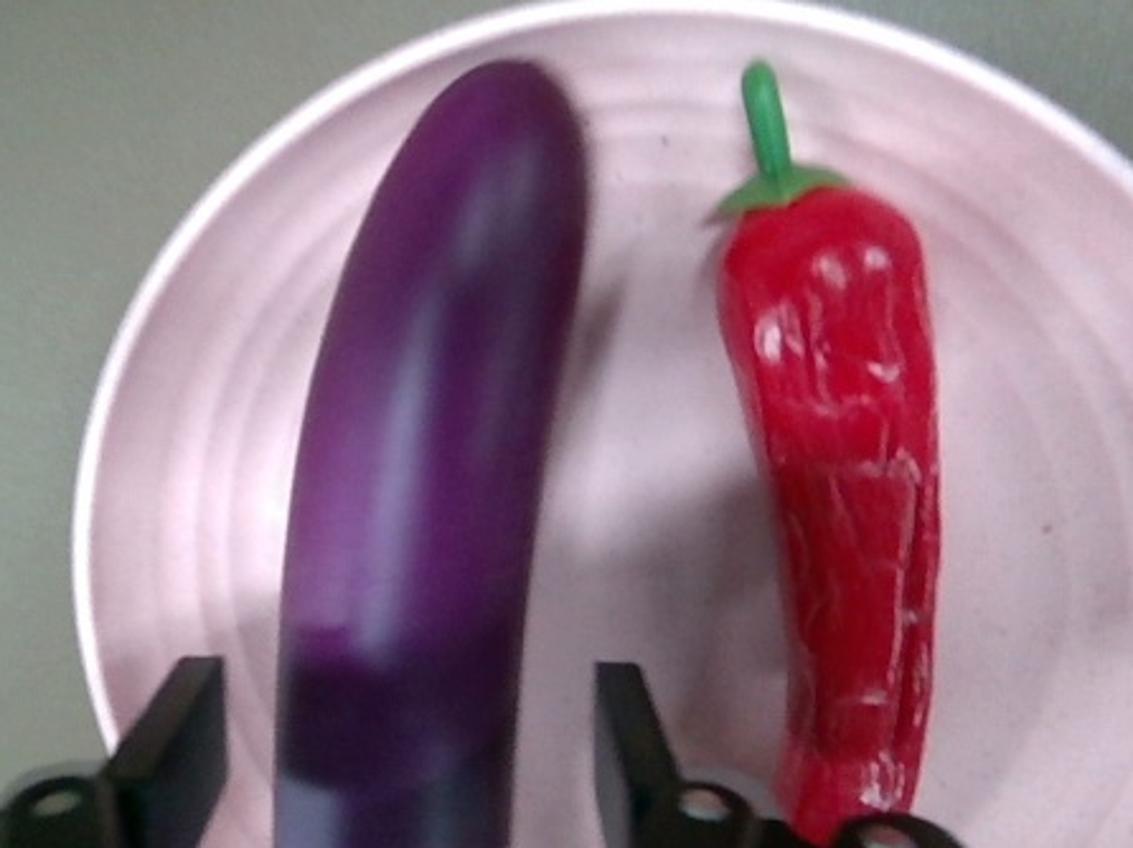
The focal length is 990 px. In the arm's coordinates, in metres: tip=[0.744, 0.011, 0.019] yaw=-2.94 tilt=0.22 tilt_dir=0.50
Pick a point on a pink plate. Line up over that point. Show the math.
Pink plate: at (1124, 476)
Spot straight below the gripper: (408, 705)
Gap right in the image: about 0.112 m
Gap up in the image: about 0.039 m
Image right, in the arm's axes = (cos(yaw), sin(yaw)) = (cos(-2.94), sin(-2.94)) = (-0.980, -0.200)
Image up, in the arm's axes = (-sin(yaw), cos(yaw)) = (0.200, -0.980)
Move = gap right * image right + gap up * image up = 0.112 * (-0.980, -0.200) + 0.039 * (0.200, -0.980) = (-0.102, -0.061) m
Goal = tip + move = (0.744, 0.011) + (-0.102, -0.061) = (0.642, -0.050) m
Length of the move = sqrt((-0.102)^2 + (-0.061)^2) = 0.119 m
Already lined up (within 0.02 m)? 0.119 >= 0.02, so no
